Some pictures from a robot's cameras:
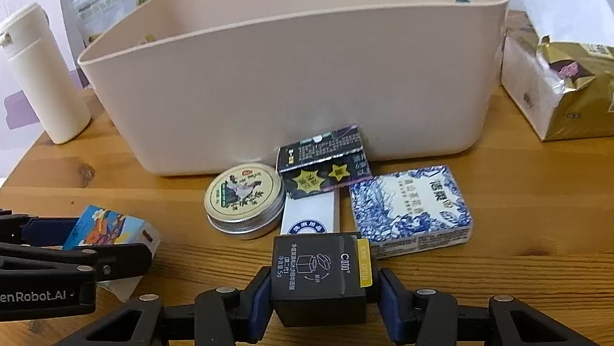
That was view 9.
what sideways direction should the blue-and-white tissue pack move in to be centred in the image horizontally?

left

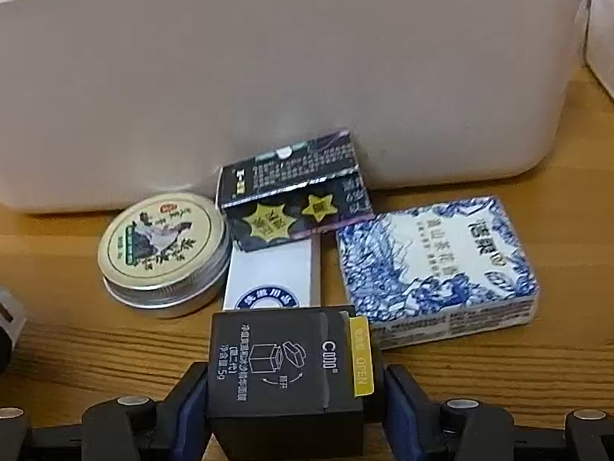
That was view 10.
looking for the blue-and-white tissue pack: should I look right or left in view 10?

right

